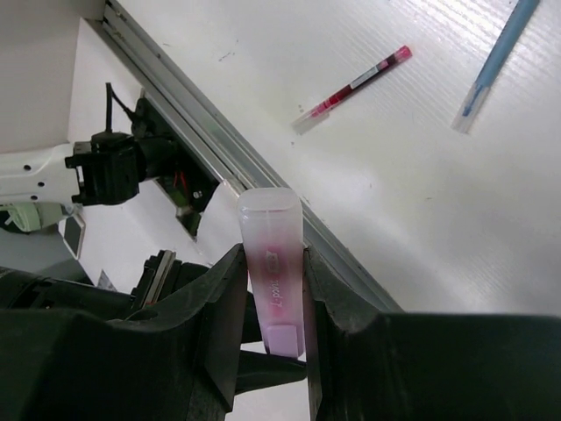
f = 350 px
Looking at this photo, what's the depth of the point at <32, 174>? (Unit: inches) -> The point at <32, 174> sits about 15.0 in away.
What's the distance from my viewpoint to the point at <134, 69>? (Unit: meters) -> Roughly 0.538 m from the viewpoint.
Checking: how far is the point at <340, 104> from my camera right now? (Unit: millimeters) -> About 348 mm.
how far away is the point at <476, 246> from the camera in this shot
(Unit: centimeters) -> Close to 30.7 cm.
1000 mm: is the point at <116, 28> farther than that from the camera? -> No.
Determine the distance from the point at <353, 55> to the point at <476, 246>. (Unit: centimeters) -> The distance is about 20.9 cm.
